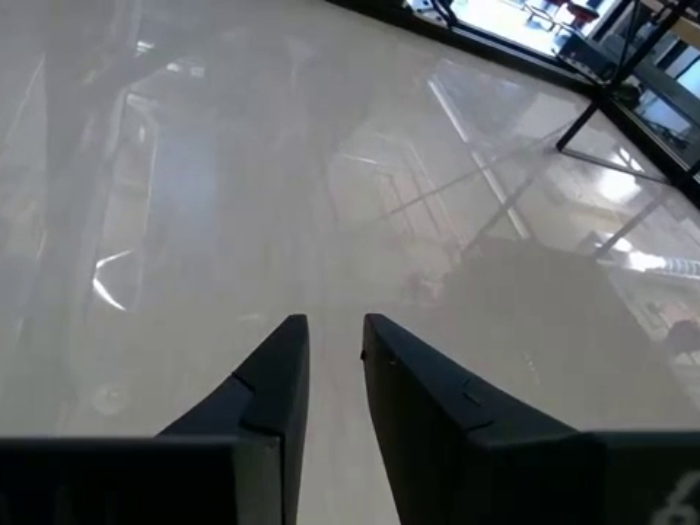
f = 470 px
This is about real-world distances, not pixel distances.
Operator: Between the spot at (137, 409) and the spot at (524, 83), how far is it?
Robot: Approx. 64.5 cm
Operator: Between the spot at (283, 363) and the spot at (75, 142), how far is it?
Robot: Approx. 22.7 cm
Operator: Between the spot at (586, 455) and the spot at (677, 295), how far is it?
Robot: Approx. 44.3 cm
